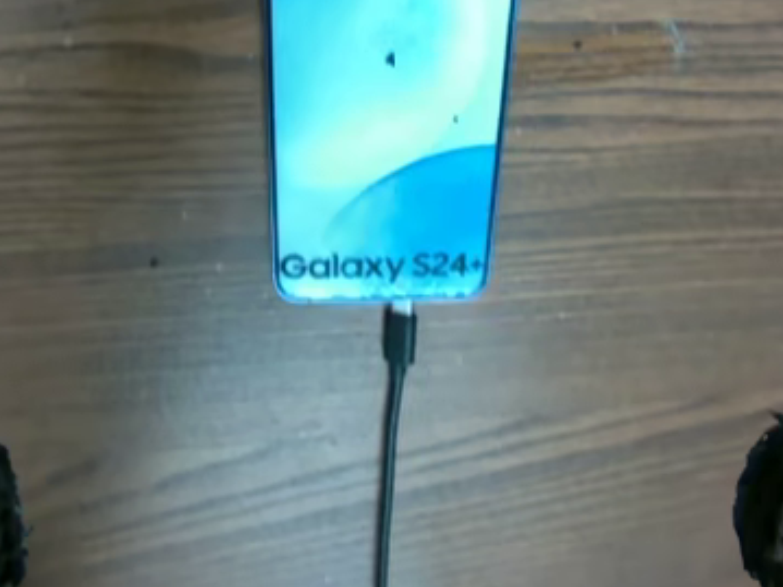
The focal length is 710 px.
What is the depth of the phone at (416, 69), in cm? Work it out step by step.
Actual size ≈ 7.5 cm
Edges: (267, 69), (509, 69)
Size in the image = 509 - 267 = 242 px
Depth = focal length * actual size / size in the image = 710 * 7.5 / 242 = 22.0 cm
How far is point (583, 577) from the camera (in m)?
0.330
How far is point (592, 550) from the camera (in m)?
0.324
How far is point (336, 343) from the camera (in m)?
0.267
